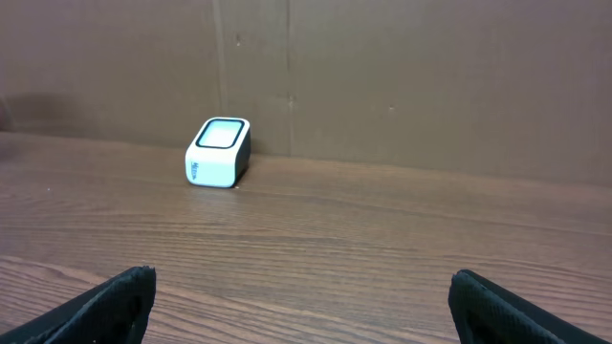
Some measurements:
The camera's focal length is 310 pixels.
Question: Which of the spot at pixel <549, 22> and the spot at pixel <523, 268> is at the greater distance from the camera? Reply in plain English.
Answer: When the spot at pixel <549, 22> and the spot at pixel <523, 268> are compared by camera distance, the farther is the spot at pixel <549, 22>.

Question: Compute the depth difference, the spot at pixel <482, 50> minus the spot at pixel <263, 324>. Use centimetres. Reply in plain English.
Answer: The extra depth of the spot at pixel <482, 50> over the spot at pixel <263, 324> is 21.5 centimeters.

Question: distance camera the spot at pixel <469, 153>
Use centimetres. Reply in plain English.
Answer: The spot at pixel <469, 153> appears at a camera distance of 58.0 centimeters.

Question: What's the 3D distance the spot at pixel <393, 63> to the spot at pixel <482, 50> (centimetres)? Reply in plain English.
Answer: The estimated distance from the spot at pixel <482, 50> to the spot at pixel <393, 63> is 14.2 centimeters.

